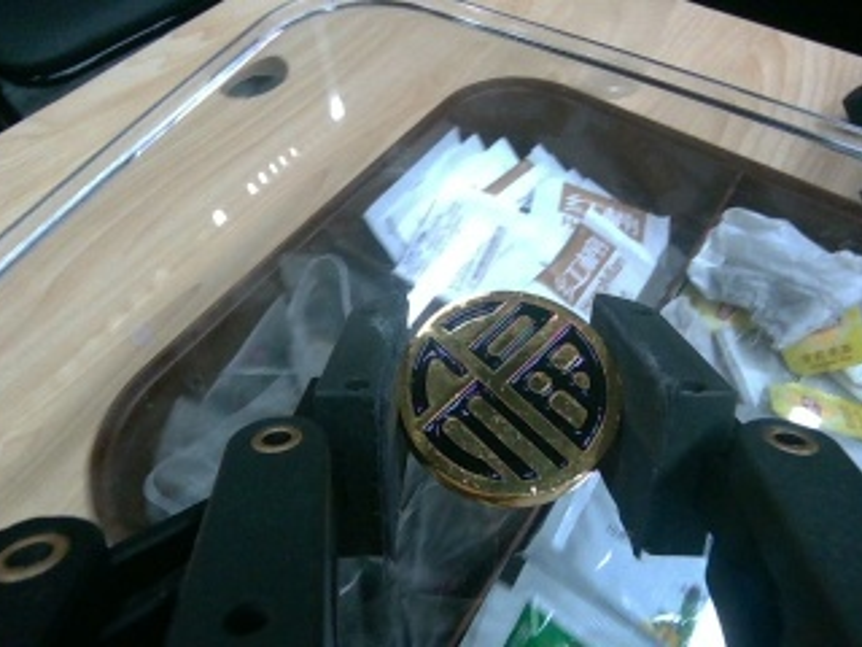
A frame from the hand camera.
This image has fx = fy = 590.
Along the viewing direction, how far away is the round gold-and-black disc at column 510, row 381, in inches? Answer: The depth is 3.6 in.
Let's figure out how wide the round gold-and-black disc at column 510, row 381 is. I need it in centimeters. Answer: I'd estimate 3.4 cm.
